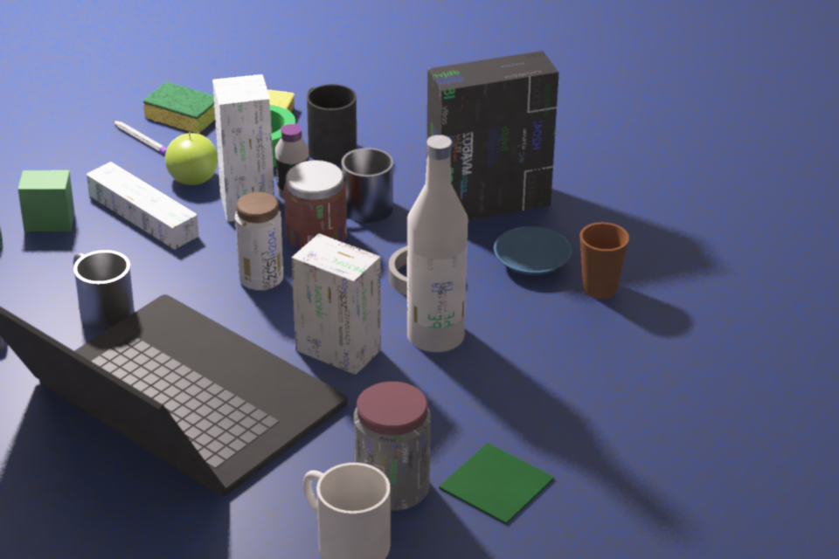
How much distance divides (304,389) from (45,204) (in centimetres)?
52.3

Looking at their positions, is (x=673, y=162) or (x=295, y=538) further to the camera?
(x=673, y=162)

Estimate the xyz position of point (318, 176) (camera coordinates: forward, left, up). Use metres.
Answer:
(2.568, 0.139, 0.142)

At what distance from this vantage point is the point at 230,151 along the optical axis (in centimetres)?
259.1

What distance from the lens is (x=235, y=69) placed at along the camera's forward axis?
3004 mm

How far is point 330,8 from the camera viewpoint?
10.400 feet

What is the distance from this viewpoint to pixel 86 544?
214.2 cm

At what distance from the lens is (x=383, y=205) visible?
2.654 m

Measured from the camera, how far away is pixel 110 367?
2378 millimetres

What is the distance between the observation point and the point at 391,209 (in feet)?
8.777

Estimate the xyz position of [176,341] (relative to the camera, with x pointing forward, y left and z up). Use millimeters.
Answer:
(2422, 317, -81)

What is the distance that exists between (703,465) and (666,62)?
3.179ft

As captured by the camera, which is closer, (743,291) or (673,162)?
(743,291)

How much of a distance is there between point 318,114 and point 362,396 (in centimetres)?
70.2

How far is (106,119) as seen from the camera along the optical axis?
113.36 inches

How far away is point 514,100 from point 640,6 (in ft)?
2.288
